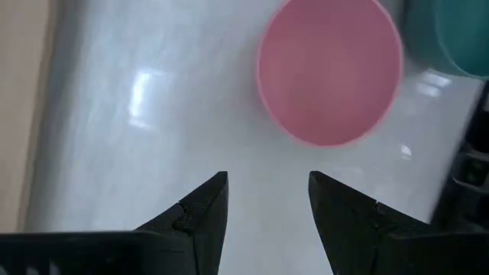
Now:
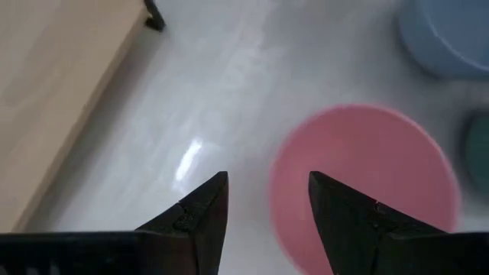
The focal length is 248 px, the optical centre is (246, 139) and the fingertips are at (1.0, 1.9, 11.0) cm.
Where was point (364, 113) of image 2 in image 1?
out of view
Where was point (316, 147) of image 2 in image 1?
[293, 39]
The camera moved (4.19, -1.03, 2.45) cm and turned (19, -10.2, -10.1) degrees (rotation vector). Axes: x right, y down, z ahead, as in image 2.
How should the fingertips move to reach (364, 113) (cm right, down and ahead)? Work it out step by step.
In image 1: out of view, so can't triangulate
Estimated depth ≈ 22.5 cm
Right of the camera = (x - centre x) × depth / focal length = (364 - 246) × 22.5 / 248 = 10.7 cm
Down from the camera = (y - centre y) × depth / focal length = (113 - 139) × 22.5 / 248 = -2.4 cm
From the fingertips = (right, down, depth) - fingertips = (10.7, -2.4, 22.5) - (1.0, 1.9, 11.0) = (9.7, -4.3, 11.5) cm
Between the fingers? no
